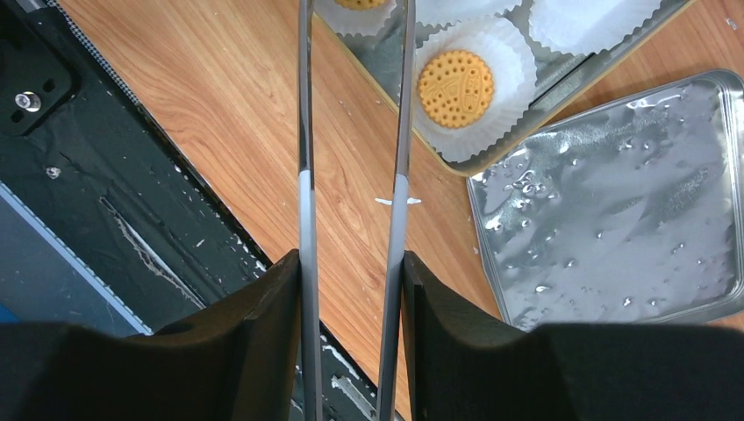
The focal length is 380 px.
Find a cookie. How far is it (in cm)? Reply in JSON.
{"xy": [455, 79], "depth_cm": 23.8}
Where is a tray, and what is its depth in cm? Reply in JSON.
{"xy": [605, 203], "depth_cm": 27.6}
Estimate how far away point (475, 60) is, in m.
0.234
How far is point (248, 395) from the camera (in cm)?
7.0
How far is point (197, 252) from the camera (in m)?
0.299
